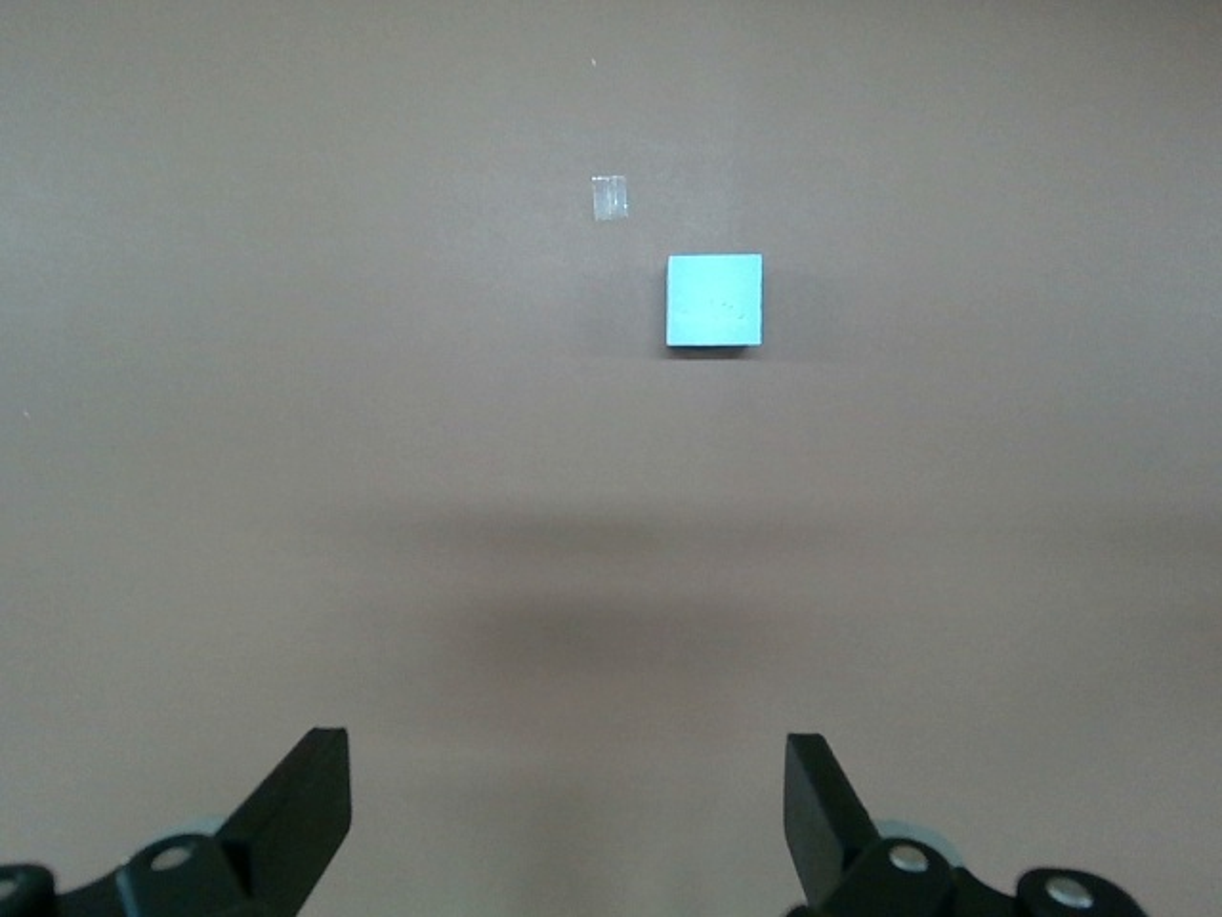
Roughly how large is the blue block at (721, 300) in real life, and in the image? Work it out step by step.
Real span ≈ 6.3 cm
Edges: (667, 300), (760, 300)
Span in the image = 760 - 667 = 93 px
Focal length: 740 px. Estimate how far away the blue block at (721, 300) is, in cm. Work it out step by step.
Depth = focal length × real span / span in the image = 740 × 6.3 / 93 = 50.1 cm
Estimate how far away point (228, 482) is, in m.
0.583
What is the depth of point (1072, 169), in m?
0.536
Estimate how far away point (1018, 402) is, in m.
0.564
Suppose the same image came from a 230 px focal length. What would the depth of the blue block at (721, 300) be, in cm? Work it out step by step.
Depth = focal length × real span / span in the image = 230 × 6.3 / 93 = 15.6 cm
